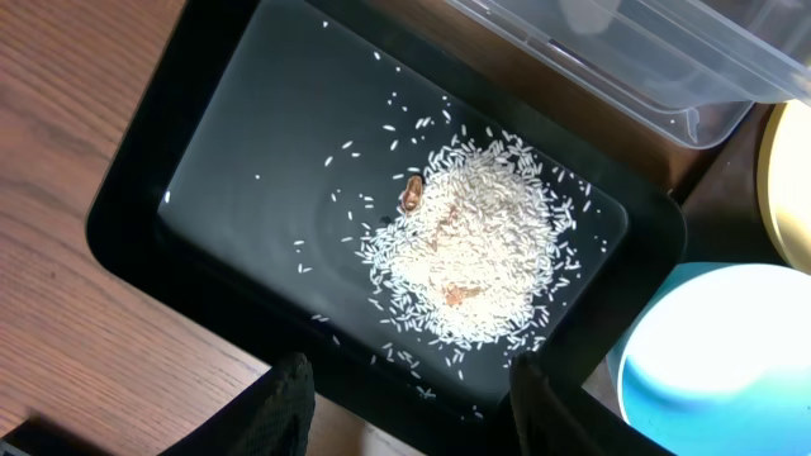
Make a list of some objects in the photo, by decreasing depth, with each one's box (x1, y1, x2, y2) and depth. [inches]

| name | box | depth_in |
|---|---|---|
| brown dried piece | [445, 284, 482, 307] | 9.8 |
| white rice pile | [360, 134, 572, 350] | 9.6 |
| brown dried piece | [400, 175, 423, 213] | 9.5 |
| black tray | [87, 0, 684, 453] | 9.5 |
| yellow bowl | [757, 100, 811, 274] | 9.0 |
| clear plastic container | [449, 0, 811, 148] | 6.7 |

